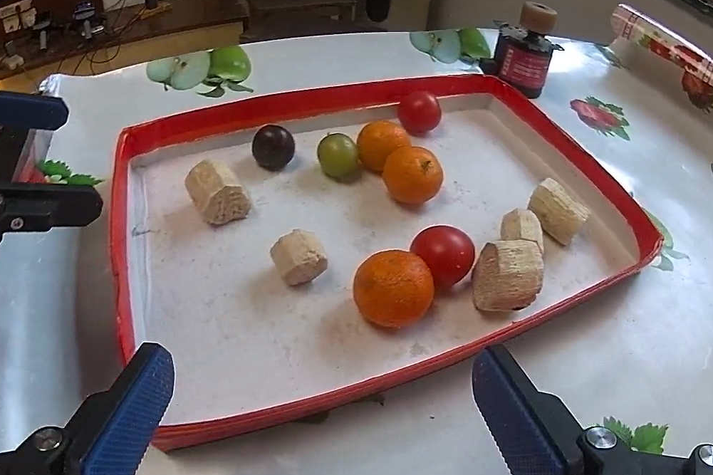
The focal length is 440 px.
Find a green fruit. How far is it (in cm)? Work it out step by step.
Pixel: (336, 154)
Endpoints: (332, 132), (344, 182)
Size in pixels = √((344 − 332)² + (182 − 132)²) = 51 px
Actual size ≈ 3.2 cm
Distance = focal length × actual size / size in pixels = 440 × 3.2 / 51 = 27.6 cm
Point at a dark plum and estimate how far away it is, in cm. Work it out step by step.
Pixel: (272, 147)
Endpoints: (273, 124), (273, 172)
Size in pixels = 172 − 124 = 48 px
Actual size ≈ 3.1 cm
Distance = focal length × actual size / size in pixels = 440 × 3.1 / 48 = 28.4 cm
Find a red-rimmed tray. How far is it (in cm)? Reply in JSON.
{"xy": [125, 238], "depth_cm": 21.5}
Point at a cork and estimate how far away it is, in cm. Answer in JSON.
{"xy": [538, 18], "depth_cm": 32.9}
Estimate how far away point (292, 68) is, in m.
0.37
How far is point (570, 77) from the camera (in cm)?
43.2
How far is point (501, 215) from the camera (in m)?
0.26
